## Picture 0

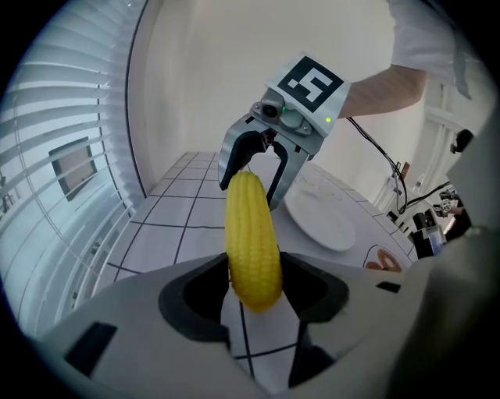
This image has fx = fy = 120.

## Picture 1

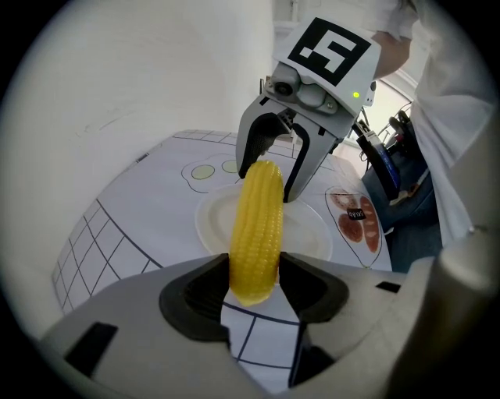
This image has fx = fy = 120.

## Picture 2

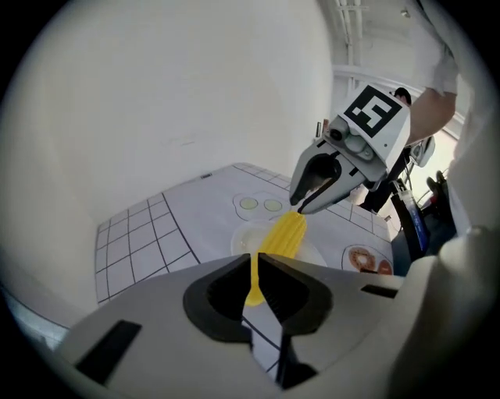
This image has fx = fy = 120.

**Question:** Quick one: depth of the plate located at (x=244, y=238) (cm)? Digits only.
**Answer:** 20.2

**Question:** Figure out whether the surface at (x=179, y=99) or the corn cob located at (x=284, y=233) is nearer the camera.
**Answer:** corn cob located at (x=284, y=233)

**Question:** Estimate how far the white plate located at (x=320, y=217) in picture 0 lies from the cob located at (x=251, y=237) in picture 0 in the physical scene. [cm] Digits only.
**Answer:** 16.2

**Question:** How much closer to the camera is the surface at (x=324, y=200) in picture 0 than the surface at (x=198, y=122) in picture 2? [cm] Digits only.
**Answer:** 7.1

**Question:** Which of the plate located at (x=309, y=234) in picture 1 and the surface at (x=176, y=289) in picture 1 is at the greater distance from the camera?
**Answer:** plate located at (x=309, y=234) in picture 1

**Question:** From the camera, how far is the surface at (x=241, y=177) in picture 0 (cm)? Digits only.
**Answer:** 12.8

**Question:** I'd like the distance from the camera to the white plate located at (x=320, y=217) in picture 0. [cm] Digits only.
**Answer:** 19.6

